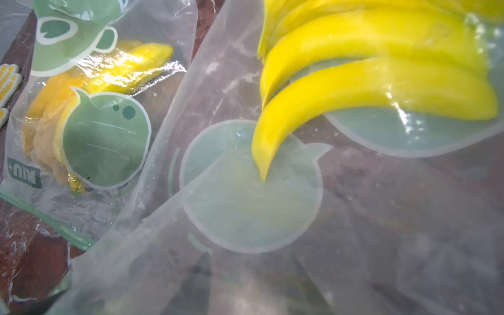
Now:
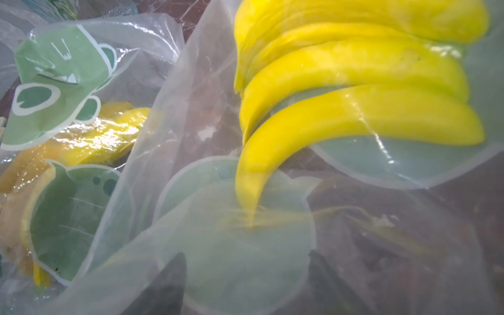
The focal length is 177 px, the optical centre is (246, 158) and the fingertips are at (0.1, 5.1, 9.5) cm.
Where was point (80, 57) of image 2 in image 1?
out of view
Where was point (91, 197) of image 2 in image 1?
[112, 121]
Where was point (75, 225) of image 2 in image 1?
[100, 144]
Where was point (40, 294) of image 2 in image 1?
[76, 197]
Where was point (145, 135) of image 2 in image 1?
[158, 66]
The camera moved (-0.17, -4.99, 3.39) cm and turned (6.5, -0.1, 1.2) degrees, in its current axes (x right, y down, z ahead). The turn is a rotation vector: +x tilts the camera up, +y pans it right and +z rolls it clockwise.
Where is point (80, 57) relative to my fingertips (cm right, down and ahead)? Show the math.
In image 1: out of view, so can't triangulate
Estimated depth ≈ 19.3 cm
Right of the camera ≈ -18.1 cm
Down from the camera ≈ -10.3 cm
From the fingertips = (right, down, depth) − fingertips = (-18.1, -10.3, 19.3) − (0.1, 5.1, 9.5) = (-18.2, -15.4, 9.8) cm
Between the fingers? no
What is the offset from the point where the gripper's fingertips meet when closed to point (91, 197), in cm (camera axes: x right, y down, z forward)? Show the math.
In image 1: (112, 121)
Lens distortion: small, but non-square pixels can throw off triangulation
Estimated depth ≈ 17.4 cm
Right of the camera ≈ -15.2 cm
Down from the camera ≈ 3.6 cm
From the fingertips = (right, down, depth) − fingertips = (-15.2, 3.6, 17.4) − (0.1, 5.1, 9.5) = (-15.3, -1.5, 7.9) cm
Between the fingers? no
